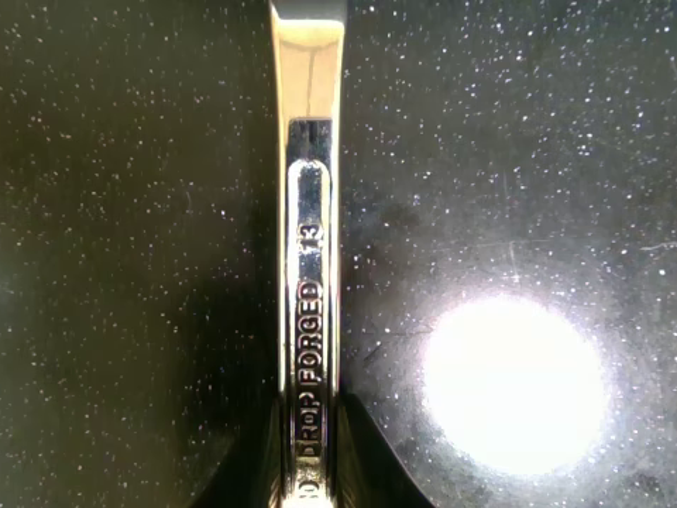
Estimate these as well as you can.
From the viewpoint of this photo, pixel (106, 302) is 0.096 m away.
The range from the camera to the wrench seen at (309, 212) is 0.093 m.
The camera depth at pixel (186, 55) is 0.096 m.
